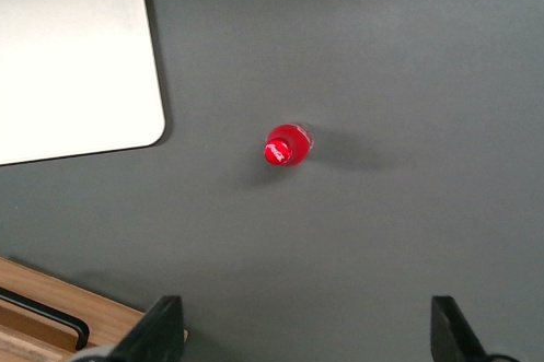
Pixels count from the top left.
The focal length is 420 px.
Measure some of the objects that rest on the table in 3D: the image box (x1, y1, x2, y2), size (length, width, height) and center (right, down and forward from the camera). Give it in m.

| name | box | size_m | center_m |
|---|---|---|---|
| red bottle | [264, 124, 313, 166] | [0.048, 0.046, 0.158] | [0.027, -0.050, 0.544] |

